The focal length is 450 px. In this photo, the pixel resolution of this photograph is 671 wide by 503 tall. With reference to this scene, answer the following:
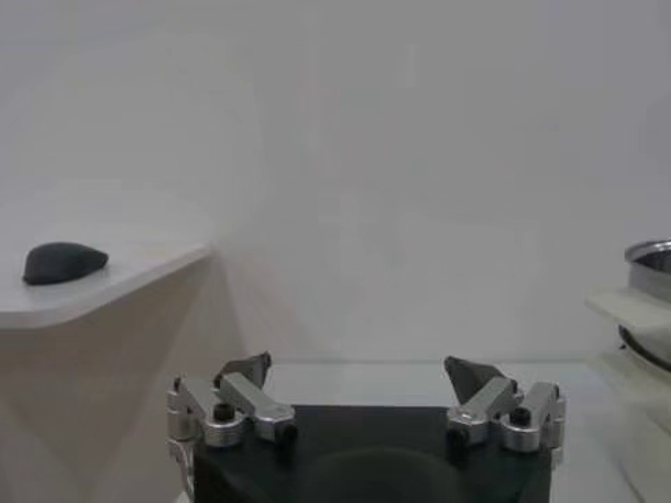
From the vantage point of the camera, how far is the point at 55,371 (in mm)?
795

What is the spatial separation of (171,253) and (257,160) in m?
0.18

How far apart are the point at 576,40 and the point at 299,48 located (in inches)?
14.79

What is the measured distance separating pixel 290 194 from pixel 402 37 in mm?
271

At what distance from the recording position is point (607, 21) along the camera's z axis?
0.59 metres

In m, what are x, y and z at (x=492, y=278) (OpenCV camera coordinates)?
(0.238, 0.040, 0.675)

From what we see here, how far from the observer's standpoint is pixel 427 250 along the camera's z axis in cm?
67.7

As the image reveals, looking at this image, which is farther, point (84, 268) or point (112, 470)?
point (112, 470)

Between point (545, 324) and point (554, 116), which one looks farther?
point (545, 324)

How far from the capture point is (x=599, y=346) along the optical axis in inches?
26.71

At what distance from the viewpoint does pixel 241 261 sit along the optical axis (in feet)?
2.34

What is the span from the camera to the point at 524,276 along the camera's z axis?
0.67m

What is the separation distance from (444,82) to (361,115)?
0.12 metres

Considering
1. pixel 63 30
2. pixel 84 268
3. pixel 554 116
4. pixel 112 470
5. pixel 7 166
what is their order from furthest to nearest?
1. pixel 112 470
2. pixel 7 166
3. pixel 63 30
4. pixel 554 116
5. pixel 84 268

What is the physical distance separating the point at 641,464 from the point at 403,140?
466 millimetres

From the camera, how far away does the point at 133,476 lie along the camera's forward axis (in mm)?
828

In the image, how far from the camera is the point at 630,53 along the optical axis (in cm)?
59.1

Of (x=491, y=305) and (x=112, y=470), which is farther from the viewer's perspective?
(x=112, y=470)

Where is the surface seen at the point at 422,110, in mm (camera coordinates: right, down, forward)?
(124, -200, 635)

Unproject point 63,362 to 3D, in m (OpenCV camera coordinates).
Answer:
(-0.477, 0.195, 0.789)

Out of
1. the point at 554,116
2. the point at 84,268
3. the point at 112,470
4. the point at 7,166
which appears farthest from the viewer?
the point at 112,470

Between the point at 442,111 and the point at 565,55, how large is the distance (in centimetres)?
17.7

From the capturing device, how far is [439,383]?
25.00 inches
